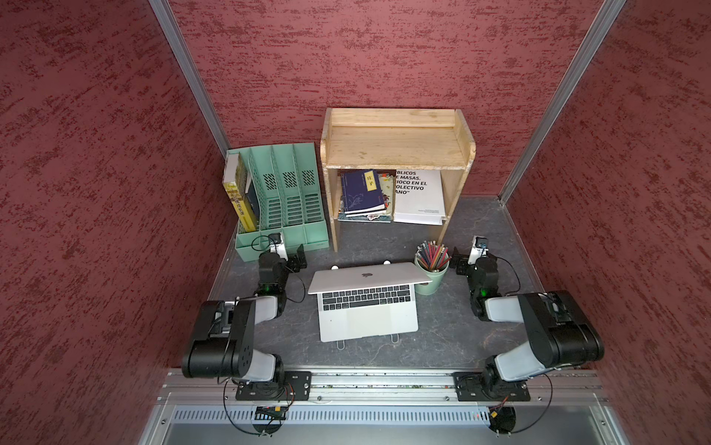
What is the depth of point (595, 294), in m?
0.78
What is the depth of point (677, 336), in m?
0.58
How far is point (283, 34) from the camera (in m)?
0.77
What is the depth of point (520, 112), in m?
0.96
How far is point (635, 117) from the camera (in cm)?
66.8
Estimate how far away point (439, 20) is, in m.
0.74
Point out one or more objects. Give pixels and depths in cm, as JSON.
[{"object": "green pencil cup", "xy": [424, 289], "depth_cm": 91.6}, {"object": "dark blue book", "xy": [361, 191], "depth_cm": 90.8}, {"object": "yellow book", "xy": [234, 178], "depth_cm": 91.0}, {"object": "coloured pencils bunch", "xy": [434, 256], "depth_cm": 87.8}, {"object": "green file organizer", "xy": [286, 180], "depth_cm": 117.3}, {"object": "wooden shelf", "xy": [351, 138], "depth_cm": 79.0}]
